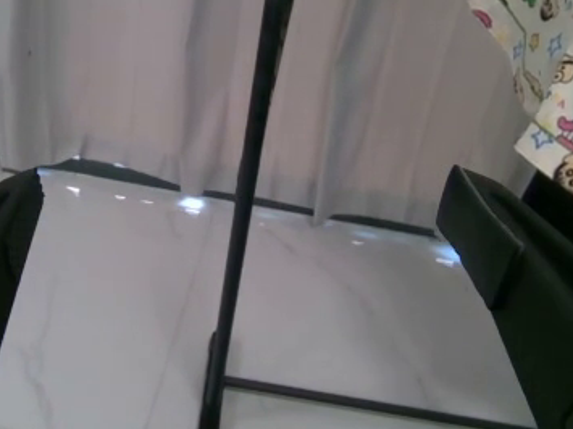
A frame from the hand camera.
Along the optical axis, what's the offset from the spot at pixel (270, 68) to the spot at pixel (347, 102)? Reply in plain English.
Compared with the spot at pixel (270, 68), the spot at pixel (347, 102) is farther from the lens by 88 cm.

Depth reading at the spot at pixel (313, 328)? Reply in plain English.
The spot at pixel (313, 328) appears at a camera distance of 124 cm.

How far is the spot at pixel (94, 2) from where the picture was taken? Reply in plain English.
In this image, the depth of the spot at pixel (94, 2) is roughly 134 cm.

How far is the spot at pixel (165, 212) from where the picture was taken? Reply in plain English.
The distance between the camera and the spot at pixel (165, 212) comes out to 152 cm.

